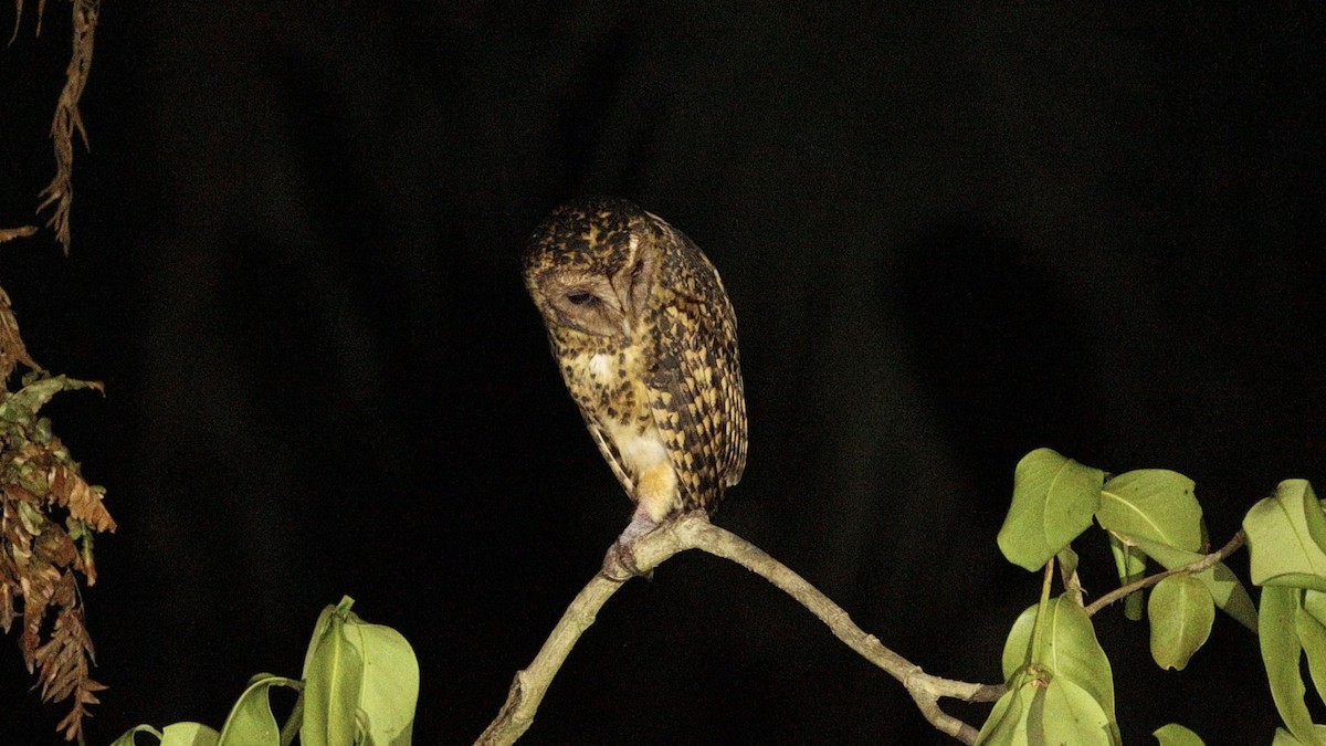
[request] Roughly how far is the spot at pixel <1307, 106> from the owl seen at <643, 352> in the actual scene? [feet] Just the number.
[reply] 2
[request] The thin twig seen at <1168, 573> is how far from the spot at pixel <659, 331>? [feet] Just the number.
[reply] 2
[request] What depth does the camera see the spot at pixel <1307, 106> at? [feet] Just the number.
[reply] 6
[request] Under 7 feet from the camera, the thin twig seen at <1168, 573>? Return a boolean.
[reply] True
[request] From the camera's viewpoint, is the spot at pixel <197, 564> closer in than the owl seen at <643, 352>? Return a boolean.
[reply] False
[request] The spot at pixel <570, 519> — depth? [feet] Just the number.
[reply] 7
